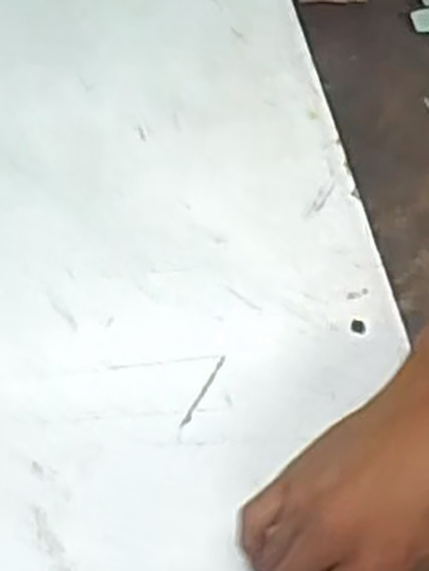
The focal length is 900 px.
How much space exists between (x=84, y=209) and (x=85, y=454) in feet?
0.562

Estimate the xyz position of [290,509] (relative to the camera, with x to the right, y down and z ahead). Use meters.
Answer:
(0.034, 0.101, 0.409)

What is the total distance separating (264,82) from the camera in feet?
2.193

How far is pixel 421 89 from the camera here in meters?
1.534

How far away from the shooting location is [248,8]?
697mm

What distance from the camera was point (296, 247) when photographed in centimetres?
59.8

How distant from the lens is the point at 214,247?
0.594m

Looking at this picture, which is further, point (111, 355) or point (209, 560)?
point (111, 355)

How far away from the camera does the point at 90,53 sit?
677 millimetres

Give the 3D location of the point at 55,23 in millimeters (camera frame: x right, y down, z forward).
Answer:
(-123, -202, 692)

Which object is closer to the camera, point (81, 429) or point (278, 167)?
point (81, 429)

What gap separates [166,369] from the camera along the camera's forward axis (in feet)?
1.823

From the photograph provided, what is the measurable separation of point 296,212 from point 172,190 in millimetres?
85

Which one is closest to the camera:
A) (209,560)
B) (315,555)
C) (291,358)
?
(315,555)

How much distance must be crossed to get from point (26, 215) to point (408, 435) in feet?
1.076

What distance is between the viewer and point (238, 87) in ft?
2.187

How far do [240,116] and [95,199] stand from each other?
0.409 feet

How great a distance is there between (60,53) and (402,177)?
2.881ft

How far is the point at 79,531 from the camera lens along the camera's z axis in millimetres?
509

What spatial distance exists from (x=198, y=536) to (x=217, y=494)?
2.6 centimetres

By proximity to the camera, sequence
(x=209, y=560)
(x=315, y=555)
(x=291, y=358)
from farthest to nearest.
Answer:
(x=291, y=358) > (x=209, y=560) > (x=315, y=555)

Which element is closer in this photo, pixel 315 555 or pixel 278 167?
pixel 315 555

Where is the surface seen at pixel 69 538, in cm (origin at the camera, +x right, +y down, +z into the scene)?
(-8.2, 14.4, 50.8)
